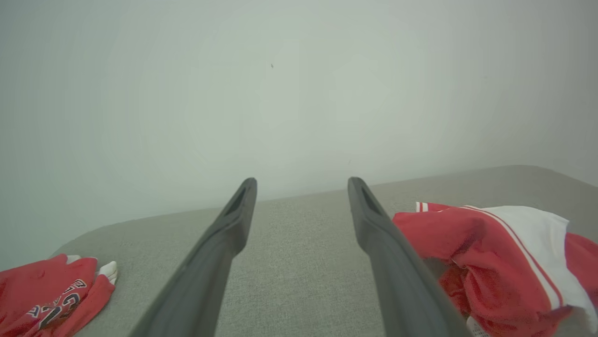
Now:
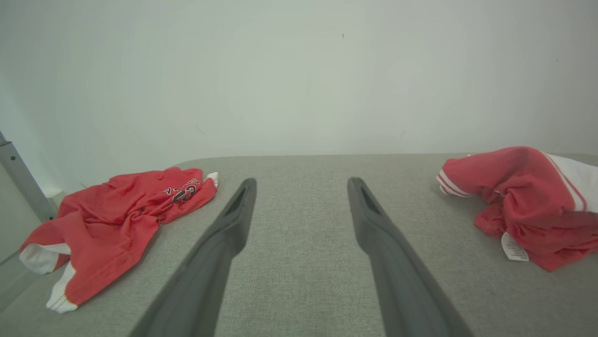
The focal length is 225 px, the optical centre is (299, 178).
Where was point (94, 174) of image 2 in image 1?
out of view
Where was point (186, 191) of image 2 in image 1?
[62, 306]
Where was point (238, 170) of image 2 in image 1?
[149, 246]
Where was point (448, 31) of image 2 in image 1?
[379, 58]
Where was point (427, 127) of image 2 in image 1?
[371, 154]
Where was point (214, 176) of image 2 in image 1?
[109, 269]
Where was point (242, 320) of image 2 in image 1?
out of view
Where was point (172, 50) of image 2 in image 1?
[64, 93]
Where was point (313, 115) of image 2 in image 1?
[250, 154]
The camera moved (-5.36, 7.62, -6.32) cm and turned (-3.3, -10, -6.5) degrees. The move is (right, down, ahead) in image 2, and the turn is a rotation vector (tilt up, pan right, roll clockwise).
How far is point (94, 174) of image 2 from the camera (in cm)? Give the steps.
Match in image 1: out of view, so can't triangulate
Depth by eye ≈ 72.0 cm
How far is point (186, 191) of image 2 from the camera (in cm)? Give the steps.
Match in image 1: (62, 306)
Lens distortion: too large to triangulate
Depth by eye ≈ 33.0 cm
